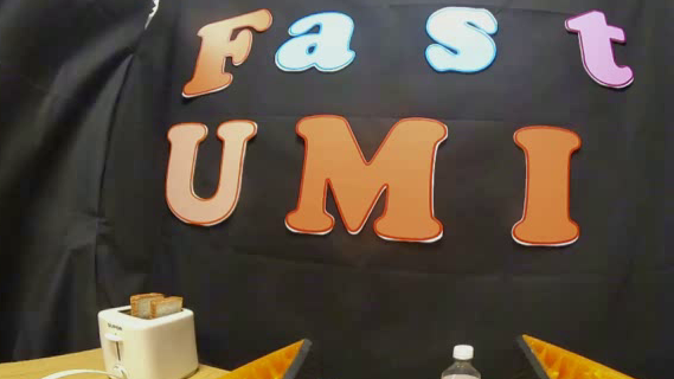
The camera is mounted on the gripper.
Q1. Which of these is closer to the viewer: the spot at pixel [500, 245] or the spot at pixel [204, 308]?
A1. The spot at pixel [500, 245].

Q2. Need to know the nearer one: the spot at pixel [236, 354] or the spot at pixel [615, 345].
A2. The spot at pixel [615, 345].

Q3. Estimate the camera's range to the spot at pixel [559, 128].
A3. 0.765 metres.

